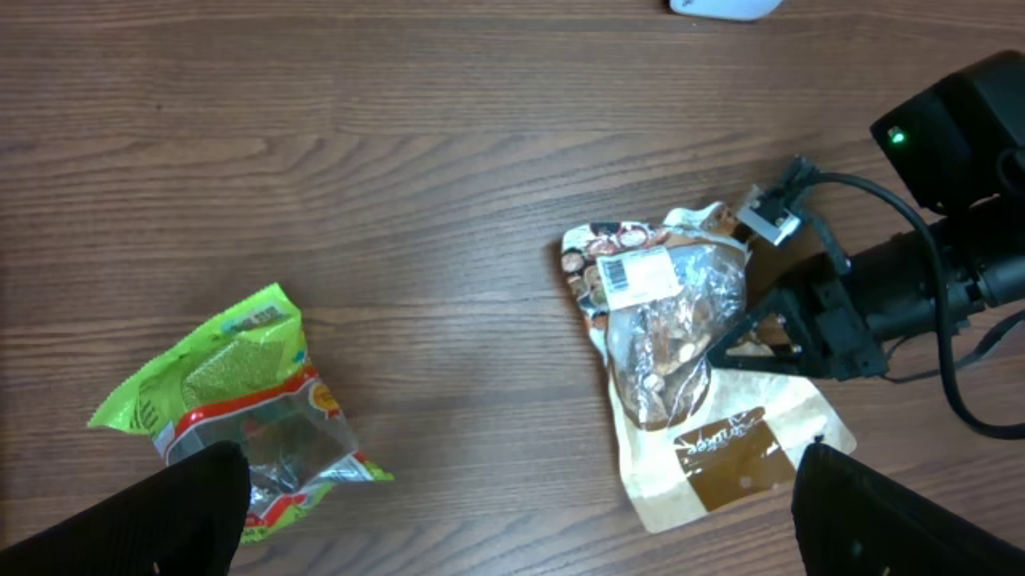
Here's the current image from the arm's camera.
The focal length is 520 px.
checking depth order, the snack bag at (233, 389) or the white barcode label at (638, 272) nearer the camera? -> The snack bag is nearer.
